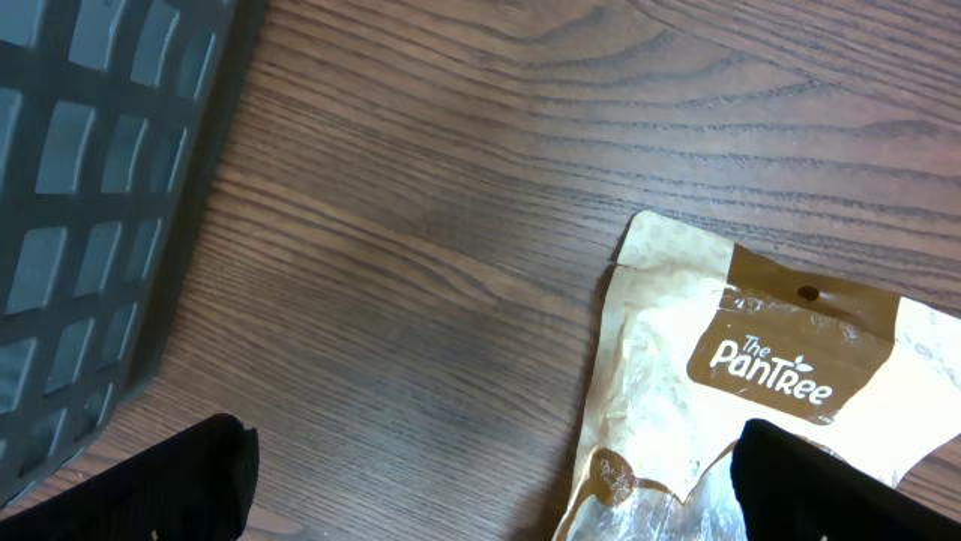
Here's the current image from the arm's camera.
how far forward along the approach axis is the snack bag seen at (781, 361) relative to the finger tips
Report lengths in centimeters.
approximately 9.4cm
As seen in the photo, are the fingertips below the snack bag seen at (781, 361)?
yes
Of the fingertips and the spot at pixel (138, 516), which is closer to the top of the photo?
the fingertips
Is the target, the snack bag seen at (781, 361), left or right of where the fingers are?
right
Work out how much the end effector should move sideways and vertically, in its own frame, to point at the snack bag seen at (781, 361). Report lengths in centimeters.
right 12.5cm / down 5.0cm
